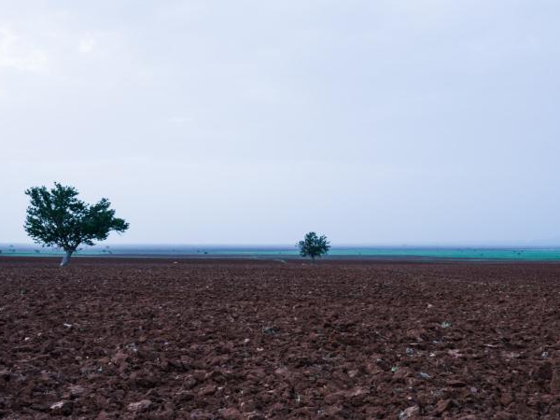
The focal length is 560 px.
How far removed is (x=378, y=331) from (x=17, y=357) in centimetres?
937

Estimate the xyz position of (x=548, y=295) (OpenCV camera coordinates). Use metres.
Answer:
(13.16, 4.19, 27.57)

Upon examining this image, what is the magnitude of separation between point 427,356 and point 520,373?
222 cm

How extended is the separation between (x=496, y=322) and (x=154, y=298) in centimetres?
1399

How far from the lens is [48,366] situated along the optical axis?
1203cm

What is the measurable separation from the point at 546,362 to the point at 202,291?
732 inches

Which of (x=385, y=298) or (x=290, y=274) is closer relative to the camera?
(x=385, y=298)

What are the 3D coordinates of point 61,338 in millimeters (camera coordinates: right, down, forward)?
(-5727, 3361, 14817)

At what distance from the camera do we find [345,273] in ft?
156

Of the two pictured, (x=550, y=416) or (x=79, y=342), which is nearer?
(x=550, y=416)

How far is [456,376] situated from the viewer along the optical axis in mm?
11184

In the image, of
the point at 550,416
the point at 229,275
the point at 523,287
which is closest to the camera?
the point at 550,416

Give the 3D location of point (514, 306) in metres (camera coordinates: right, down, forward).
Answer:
(9.35, 3.85, 22.41)

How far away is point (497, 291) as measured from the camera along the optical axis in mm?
30084

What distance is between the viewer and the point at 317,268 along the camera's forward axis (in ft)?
210

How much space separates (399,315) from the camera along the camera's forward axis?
19.5 meters

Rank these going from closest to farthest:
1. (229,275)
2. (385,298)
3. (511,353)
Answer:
(511,353) → (385,298) → (229,275)

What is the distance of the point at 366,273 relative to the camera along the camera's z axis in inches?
1933

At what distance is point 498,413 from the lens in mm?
8903

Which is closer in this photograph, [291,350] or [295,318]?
[291,350]

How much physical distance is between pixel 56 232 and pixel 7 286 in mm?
31244

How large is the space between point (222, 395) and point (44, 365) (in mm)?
4359

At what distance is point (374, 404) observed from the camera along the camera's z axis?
9.58 meters
